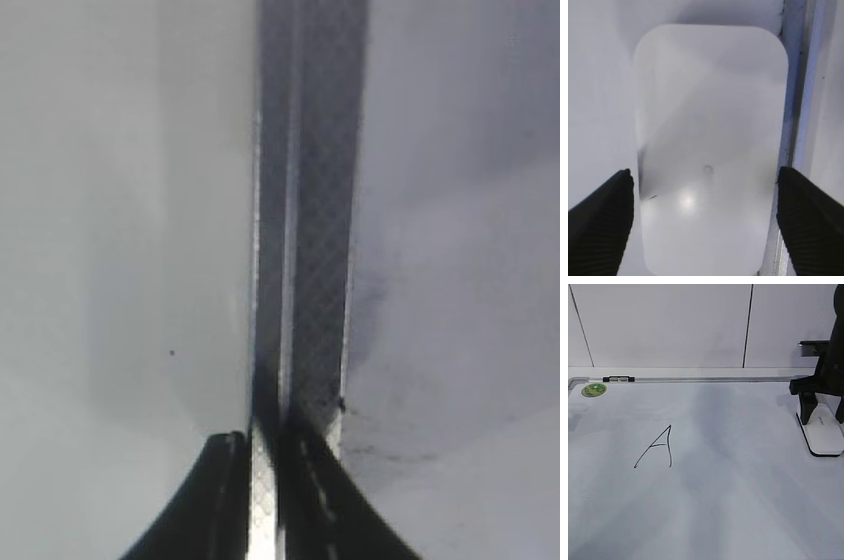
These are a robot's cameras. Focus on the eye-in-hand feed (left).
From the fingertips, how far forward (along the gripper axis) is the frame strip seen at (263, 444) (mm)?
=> 12 mm
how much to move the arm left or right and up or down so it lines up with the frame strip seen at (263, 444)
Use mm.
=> Left 1 mm, up 5 mm
